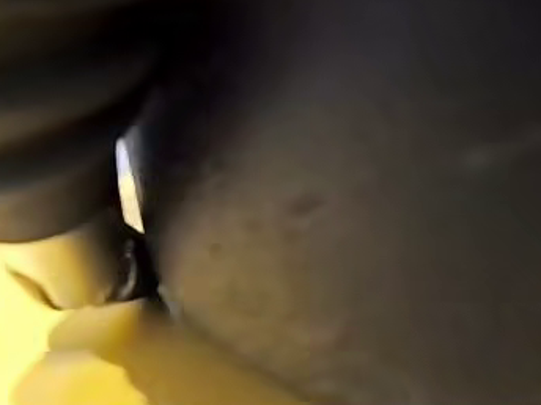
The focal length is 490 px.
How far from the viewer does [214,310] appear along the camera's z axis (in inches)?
3.91

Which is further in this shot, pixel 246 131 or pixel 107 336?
pixel 107 336

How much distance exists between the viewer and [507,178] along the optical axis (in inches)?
2.61

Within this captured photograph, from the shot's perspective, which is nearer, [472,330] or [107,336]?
[472,330]

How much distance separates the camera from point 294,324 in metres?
0.090

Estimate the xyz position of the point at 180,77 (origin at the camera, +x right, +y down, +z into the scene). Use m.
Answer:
(-0.014, -0.020, 0.080)

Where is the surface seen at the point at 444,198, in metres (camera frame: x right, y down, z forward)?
(0.025, -0.001, 0.070)

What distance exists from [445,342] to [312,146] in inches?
1.52

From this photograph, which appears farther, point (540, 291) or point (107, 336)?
point (107, 336)

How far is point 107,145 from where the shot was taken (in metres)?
0.084

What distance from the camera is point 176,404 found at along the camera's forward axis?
98 mm

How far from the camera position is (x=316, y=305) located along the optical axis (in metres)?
0.086

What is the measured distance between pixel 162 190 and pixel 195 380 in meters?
0.040

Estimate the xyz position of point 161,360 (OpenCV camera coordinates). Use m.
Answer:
(-0.023, 0.034, 0.107)

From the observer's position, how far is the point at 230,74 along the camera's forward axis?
0.076 m

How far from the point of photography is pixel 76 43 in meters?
0.064

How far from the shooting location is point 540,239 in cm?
6.8

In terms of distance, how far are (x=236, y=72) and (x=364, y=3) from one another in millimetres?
21

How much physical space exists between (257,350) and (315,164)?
4.3 centimetres

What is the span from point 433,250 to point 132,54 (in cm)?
5.3
